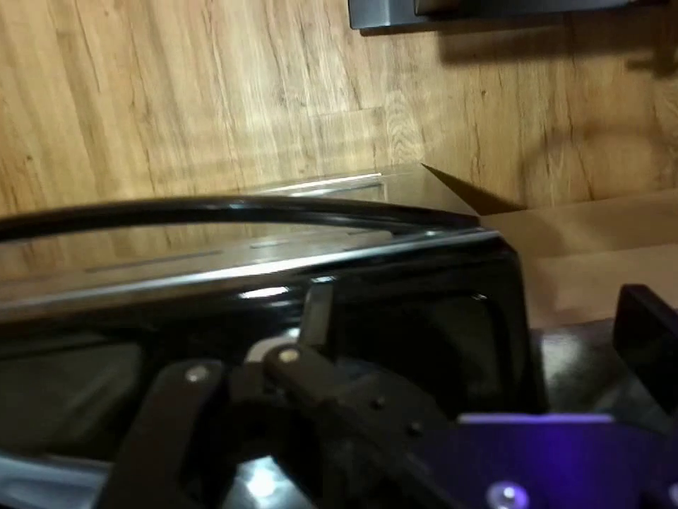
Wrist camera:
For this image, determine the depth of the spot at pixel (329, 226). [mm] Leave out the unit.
433
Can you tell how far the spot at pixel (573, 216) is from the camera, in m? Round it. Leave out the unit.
1.02
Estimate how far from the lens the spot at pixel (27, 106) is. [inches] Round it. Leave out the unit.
48
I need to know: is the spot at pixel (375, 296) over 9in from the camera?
Yes
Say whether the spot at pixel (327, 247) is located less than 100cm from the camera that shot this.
Yes
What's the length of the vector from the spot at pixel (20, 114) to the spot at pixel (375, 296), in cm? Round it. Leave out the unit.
119
